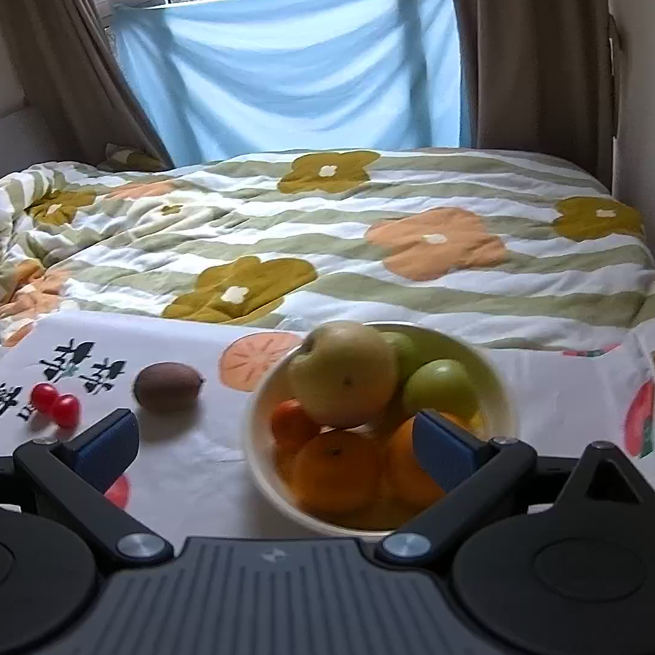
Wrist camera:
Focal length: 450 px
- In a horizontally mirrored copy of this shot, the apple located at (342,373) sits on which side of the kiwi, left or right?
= left
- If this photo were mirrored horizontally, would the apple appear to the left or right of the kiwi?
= left
